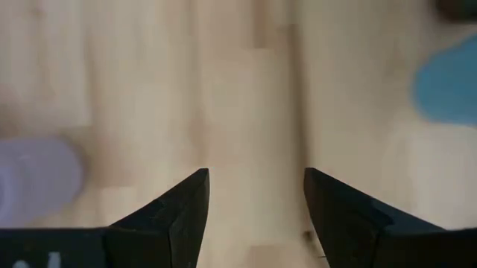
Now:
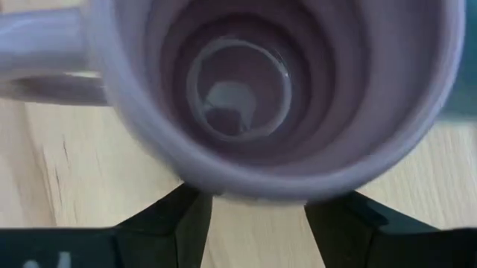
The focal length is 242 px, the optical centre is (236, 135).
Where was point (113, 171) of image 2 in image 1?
[248, 132]
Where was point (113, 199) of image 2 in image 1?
[245, 150]
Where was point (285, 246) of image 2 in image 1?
hidden
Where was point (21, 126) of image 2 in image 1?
[198, 94]
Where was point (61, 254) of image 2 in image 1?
on the gripper
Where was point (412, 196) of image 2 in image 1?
[453, 182]
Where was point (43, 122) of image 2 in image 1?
[211, 93]
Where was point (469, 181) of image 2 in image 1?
out of view
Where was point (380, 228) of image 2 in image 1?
on the gripper
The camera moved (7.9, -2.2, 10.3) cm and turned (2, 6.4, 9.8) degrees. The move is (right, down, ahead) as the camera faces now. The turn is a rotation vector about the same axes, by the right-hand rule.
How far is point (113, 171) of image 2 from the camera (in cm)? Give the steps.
Match in image 1: (248, 132)
Lens distortion: small
Corrected for the turn = (248, 132) rotated by (-2, -6.4, -9.8) degrees = (221, 141)
Parallax in x = 221 - 113 = 108 px
Pixels from centre = 221 - 236 = -15 px
Depth = (focal length * move right - pixels from centre * move ahead) / parallax = (242 * 7.9 - (-15) * 10.3) / 108 = (1911.8 - (-154.5)) / 108 = 2066.3 / 108 = 19.1 cm
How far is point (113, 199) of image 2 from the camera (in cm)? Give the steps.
Match in image 1: (245, 150)
Lens distortion: small
Corrected for the turn = (245, 150) rotated by (-2, -6.4, -9.8) degrees = (221, 159)
Parallax in x = 221 - 113 = 108 px
Pixels from centre = 221 - 236 = -15 px
Depth = (focal length * move right - pixels from centre * move ahead) / parallax = (242 * 7.9 - (-15) * 10.3) / 108 = (1911.8 - (-154.5)) / 108 = 2066.3 / 108 = 19.1 cm
